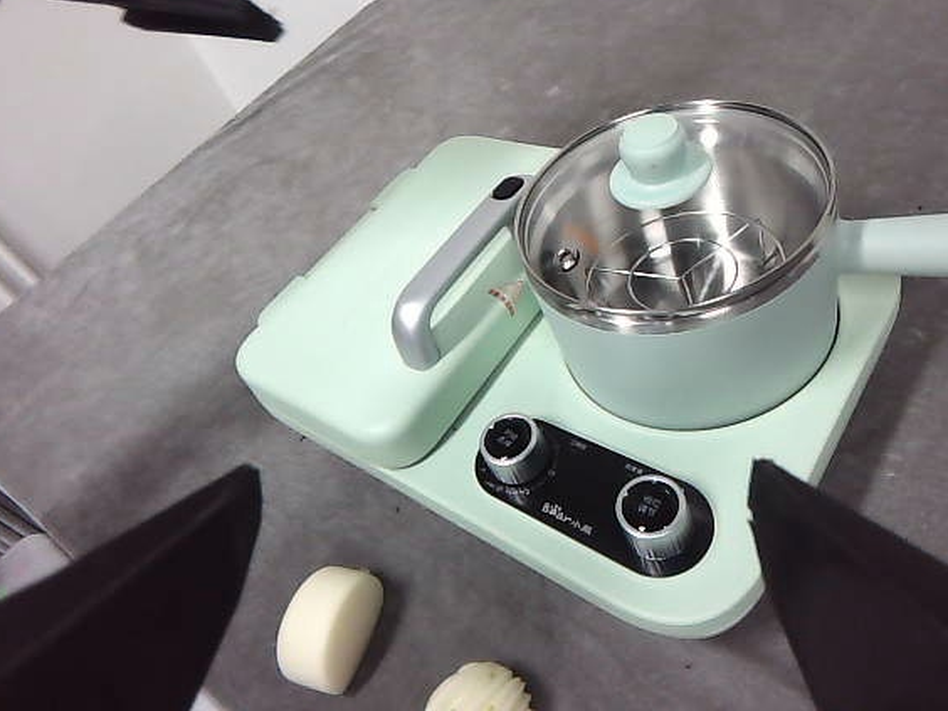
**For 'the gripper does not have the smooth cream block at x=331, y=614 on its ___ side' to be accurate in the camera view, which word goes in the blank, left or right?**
right

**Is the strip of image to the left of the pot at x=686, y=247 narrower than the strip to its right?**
no

